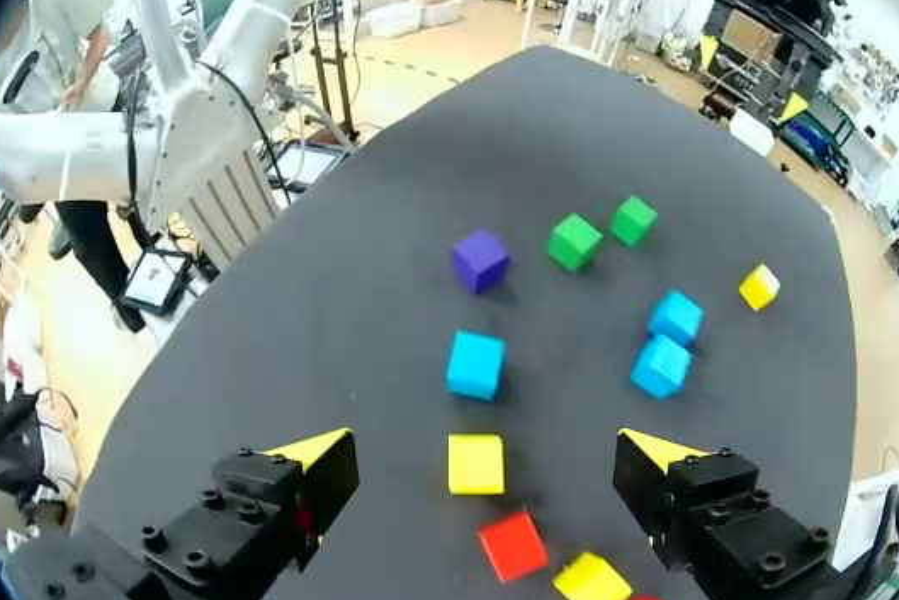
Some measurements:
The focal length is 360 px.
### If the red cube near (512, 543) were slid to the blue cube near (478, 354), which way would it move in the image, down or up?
up

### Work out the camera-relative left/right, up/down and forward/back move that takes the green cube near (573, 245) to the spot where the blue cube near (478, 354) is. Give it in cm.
left: 7.0 cm / down: 7.6 cm / back: 5.5 cm

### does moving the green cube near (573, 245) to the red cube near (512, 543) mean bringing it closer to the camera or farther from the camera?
closer

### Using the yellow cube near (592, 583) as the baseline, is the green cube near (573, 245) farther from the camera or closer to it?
farther

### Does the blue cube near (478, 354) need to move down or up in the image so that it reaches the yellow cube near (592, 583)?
down

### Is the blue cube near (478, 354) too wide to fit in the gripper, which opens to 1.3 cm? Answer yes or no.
yes

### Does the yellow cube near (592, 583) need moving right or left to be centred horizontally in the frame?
left

